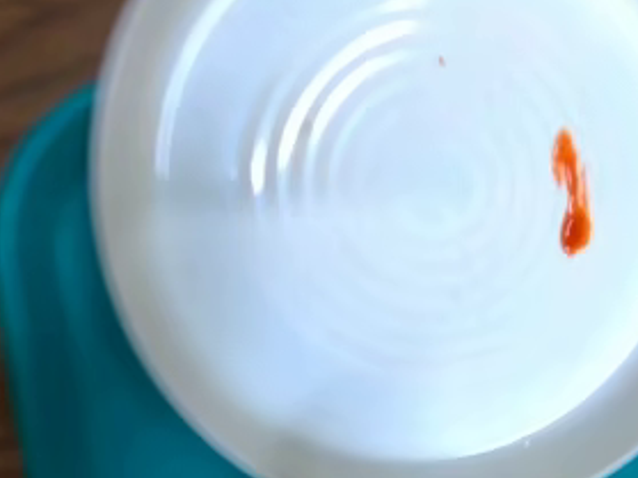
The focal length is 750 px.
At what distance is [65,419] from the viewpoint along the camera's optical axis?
19.9 centimetres

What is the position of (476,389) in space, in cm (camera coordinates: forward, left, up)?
(21.6, -4.6, -4.4)

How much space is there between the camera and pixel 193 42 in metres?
0.195

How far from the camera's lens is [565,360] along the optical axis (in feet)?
0.715

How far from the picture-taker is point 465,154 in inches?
8.74

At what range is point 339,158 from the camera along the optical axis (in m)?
0.216

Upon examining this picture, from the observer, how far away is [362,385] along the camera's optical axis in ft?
0.695

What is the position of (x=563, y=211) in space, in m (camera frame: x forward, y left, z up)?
(0.224, -0.072, 0.008)

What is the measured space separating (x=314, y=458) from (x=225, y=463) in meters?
0.028

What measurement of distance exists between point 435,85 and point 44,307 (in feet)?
0.417

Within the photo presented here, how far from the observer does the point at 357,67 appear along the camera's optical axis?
21.5 cm

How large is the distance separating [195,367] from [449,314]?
0.076 m

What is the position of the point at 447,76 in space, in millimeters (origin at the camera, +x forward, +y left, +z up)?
(220, -37, 46)

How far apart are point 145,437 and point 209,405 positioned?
2.6cm

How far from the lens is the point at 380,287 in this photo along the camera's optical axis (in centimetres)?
21.7

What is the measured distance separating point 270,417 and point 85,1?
5.18 inches

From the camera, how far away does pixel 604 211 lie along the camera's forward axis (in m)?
0.223

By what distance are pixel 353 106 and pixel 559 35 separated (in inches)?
2.45
